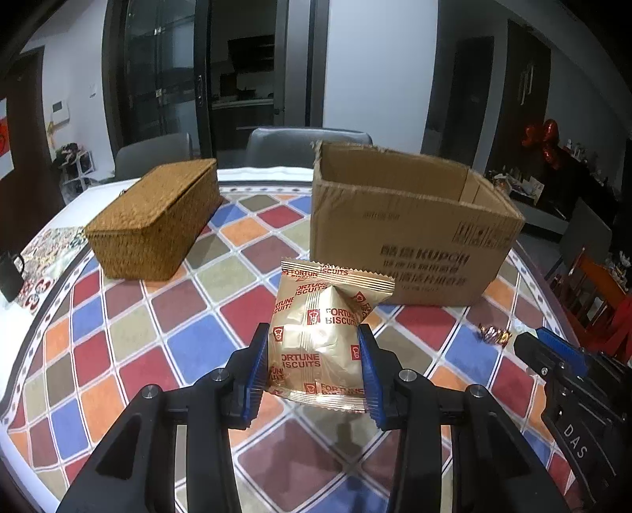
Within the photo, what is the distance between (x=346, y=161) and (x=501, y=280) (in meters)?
0.328

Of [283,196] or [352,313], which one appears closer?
[352,313]

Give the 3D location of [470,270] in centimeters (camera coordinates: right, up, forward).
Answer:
(17.7, -0.2, 23.3)

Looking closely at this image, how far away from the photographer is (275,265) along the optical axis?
1.088ft

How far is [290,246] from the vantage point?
36.3 centimetres

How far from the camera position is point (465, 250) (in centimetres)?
21.4

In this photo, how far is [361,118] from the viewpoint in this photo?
112.9 centimetres

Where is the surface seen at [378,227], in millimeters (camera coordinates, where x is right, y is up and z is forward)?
(57, 36, 206)

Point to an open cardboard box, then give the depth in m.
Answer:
[411,221], 0.199 m

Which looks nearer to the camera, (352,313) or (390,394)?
(390,394)

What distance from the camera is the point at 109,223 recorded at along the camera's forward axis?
24.6 centimetres

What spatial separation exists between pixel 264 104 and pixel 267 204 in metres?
2.978

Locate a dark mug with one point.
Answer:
(10, 276)

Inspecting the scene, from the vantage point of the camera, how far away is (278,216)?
1.412 ft

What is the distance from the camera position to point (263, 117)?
2717mm

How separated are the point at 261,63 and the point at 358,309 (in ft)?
12.386

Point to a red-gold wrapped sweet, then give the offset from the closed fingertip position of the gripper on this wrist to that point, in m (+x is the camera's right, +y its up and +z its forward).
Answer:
[494, 334], offset (0.224, -0.048, 0.101)

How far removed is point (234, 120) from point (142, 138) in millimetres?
1814

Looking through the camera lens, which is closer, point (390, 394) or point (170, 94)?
point (390, 394)

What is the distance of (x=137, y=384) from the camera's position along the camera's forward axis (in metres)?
0.186

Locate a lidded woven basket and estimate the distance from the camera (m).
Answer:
(154, 221), 0.250 m
